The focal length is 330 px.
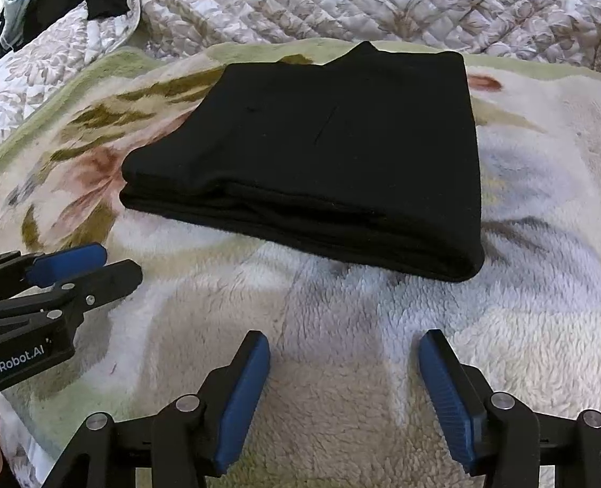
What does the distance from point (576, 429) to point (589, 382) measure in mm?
45

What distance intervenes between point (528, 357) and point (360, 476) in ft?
0.242

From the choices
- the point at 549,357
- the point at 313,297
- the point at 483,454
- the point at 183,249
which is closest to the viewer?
the point at 483,454

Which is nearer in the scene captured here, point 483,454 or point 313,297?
point 483,454

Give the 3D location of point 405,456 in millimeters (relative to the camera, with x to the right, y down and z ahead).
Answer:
(32, 70, 86)

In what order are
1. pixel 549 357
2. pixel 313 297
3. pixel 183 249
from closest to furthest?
pixel 549 357
pixel 313 297
pixel 183 249

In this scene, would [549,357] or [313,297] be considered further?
[313,297]

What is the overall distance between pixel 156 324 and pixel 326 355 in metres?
0.083

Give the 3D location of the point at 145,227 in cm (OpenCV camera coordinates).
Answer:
(-10.1, -1.1, 19.5)

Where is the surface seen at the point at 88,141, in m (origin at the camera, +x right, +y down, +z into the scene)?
(-0.238, -0.113, 0.293)

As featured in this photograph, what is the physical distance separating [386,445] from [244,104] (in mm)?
194

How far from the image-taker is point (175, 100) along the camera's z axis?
32.9 cm

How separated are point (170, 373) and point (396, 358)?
0.308 ft

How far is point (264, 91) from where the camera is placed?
0.199 metres

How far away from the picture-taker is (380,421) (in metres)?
0.096

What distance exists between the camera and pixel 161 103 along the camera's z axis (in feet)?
1.074

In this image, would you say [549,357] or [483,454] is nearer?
[483,454]

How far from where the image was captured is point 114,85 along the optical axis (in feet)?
1.304

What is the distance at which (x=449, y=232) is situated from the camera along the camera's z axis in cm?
10.7

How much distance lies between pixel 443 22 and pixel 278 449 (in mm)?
443

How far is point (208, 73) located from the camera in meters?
0.348

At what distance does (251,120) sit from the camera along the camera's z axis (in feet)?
0.573

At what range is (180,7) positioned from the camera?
40.3 cm
